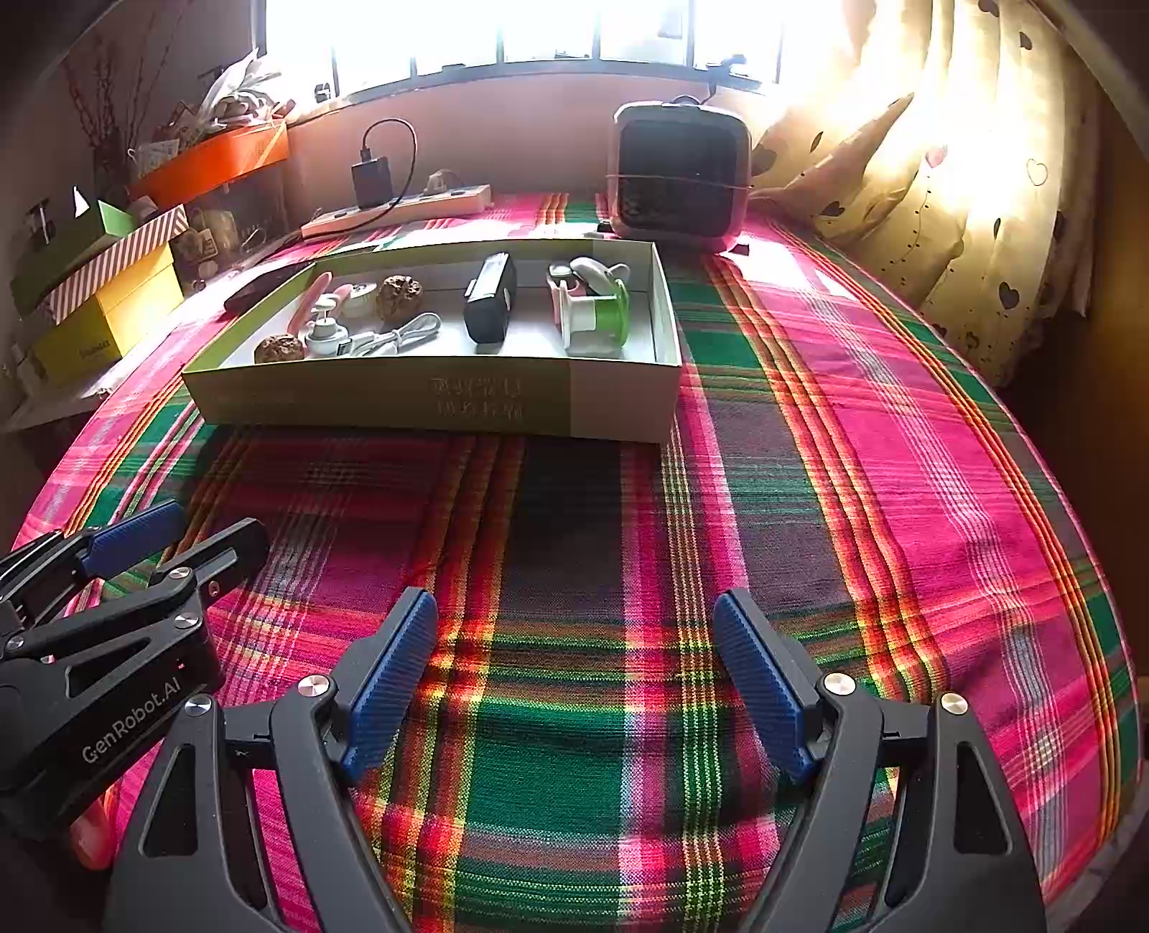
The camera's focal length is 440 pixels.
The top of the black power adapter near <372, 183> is 9.2 centimeters above the table.
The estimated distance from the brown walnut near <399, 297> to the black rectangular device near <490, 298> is 6.6 centimeters.
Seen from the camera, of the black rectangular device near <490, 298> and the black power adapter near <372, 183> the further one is the black power adapter.
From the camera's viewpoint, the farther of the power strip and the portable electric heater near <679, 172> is the power strip.
